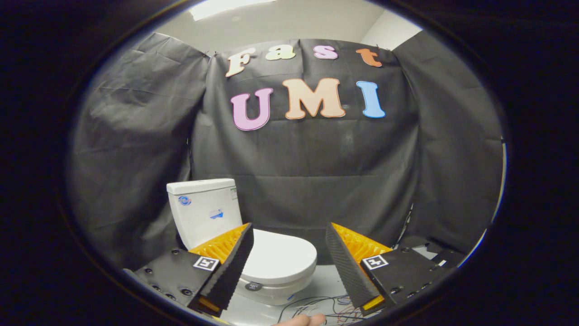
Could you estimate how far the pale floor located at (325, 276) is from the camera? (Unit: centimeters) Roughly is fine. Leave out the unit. 62
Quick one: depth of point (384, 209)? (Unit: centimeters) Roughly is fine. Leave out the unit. 76
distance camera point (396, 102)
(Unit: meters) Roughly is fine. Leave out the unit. 0.70
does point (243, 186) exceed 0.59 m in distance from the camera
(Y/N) Y
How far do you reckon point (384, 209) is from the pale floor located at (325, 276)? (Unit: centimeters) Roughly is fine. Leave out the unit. 59
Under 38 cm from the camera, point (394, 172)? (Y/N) N
